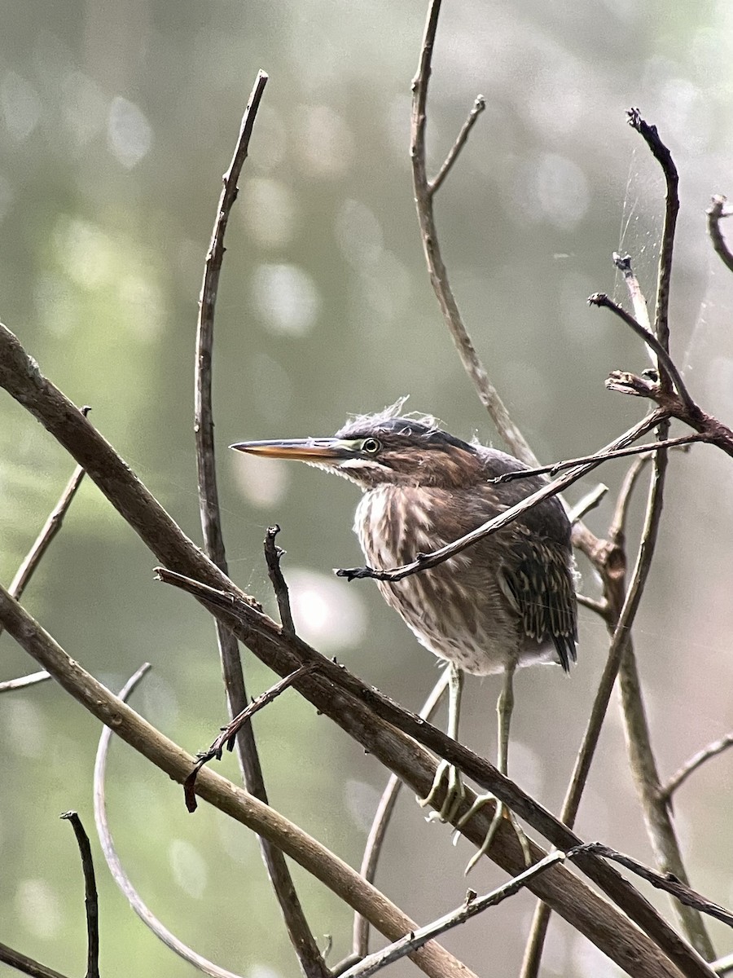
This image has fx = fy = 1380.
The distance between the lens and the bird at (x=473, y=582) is 62.4 cm.
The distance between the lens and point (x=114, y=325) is 82.7 cm.
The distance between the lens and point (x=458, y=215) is 86.6 cm.
